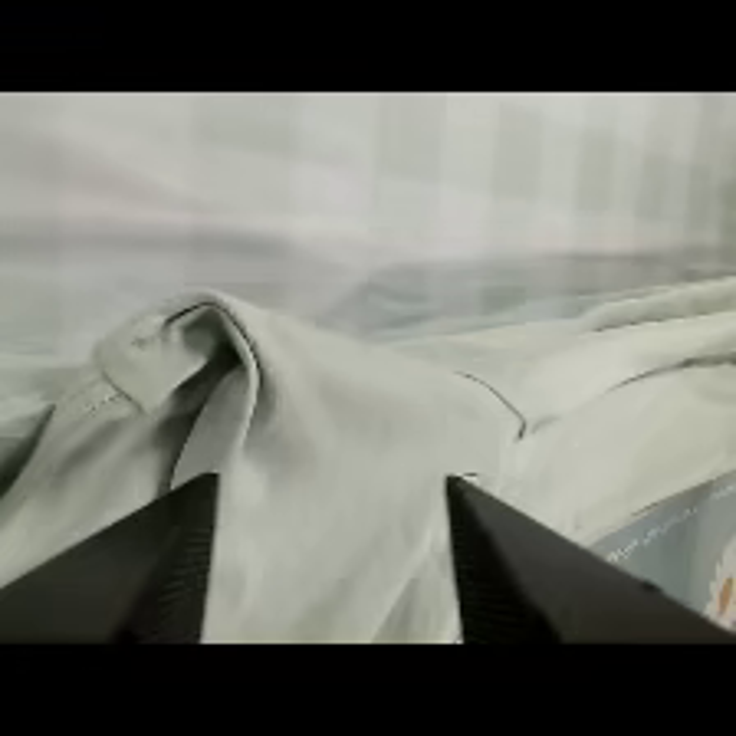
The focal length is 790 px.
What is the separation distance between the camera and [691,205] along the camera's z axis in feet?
1.662

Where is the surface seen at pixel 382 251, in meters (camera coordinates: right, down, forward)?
(0.015, -0.047, 0.290)

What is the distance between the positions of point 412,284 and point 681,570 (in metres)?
0.441

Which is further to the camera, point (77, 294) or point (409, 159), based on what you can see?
point (409, 159)

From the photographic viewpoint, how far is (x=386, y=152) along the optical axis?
28.2cm

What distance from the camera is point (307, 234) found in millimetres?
260

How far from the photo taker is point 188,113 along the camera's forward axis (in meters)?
0.220

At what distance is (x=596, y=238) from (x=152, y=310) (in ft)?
0.907

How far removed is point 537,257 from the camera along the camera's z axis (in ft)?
1.221

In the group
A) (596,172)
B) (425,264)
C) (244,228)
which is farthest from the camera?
(596,172)

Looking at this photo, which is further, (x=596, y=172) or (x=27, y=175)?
(x=596, y=172)

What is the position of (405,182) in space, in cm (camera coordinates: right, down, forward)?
(2.3, -7.4, 29.3)

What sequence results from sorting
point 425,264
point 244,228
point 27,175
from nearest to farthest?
point 27,175 → point 244,228 → point 425,264

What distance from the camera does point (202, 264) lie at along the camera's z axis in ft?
0.758

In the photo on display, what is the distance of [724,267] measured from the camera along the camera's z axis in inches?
22.62

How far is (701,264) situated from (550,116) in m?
0.235

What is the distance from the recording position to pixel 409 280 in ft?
0.997

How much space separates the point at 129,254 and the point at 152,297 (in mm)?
14

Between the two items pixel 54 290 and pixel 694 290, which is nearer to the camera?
pixel 54 290

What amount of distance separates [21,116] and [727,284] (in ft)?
1.730

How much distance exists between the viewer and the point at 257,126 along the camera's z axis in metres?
0.238

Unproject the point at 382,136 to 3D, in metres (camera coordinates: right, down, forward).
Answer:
(0.014, -0.087, 0.279)

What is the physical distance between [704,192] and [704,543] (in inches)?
11.92
